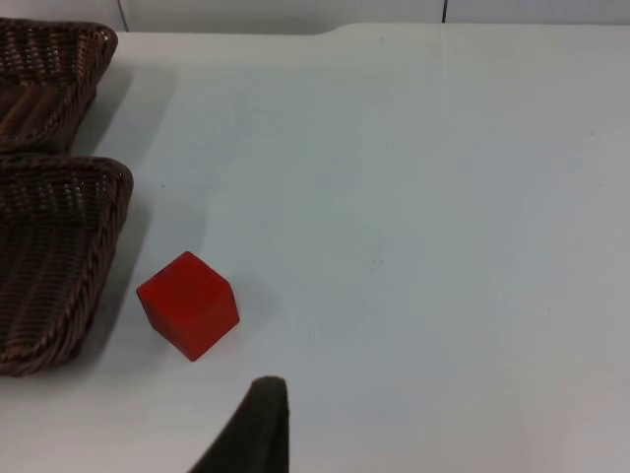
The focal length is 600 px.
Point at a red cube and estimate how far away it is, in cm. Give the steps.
Pixel: (189, 304)
Opposite edges: (160, 271), (220, 338)
Size in the image = √((220 - 160)² + (338 - 271)²) = 90 px
Actual size ≈ 6.6 cm
Depth = focal length · actual size / size in the image = 600 · 6.6 / 90 = 44.0 cm
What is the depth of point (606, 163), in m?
0.556
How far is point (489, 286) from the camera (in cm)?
47.1
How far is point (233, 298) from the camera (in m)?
0.433
